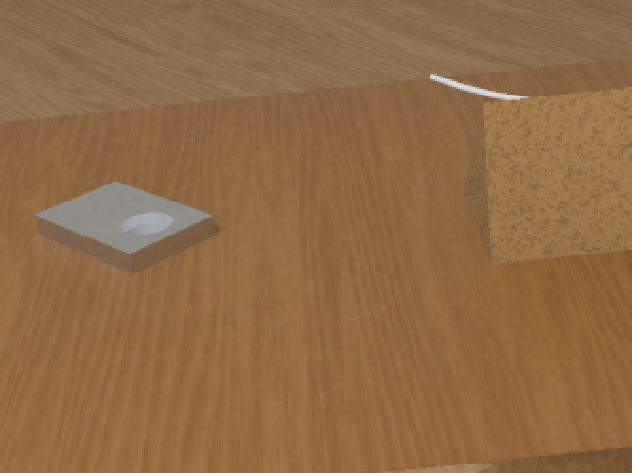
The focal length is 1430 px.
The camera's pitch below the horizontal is 25°.
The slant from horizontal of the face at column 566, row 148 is 90°.
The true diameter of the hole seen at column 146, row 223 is 2.0 centimetres.
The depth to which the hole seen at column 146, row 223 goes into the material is 0.5 centimetres.
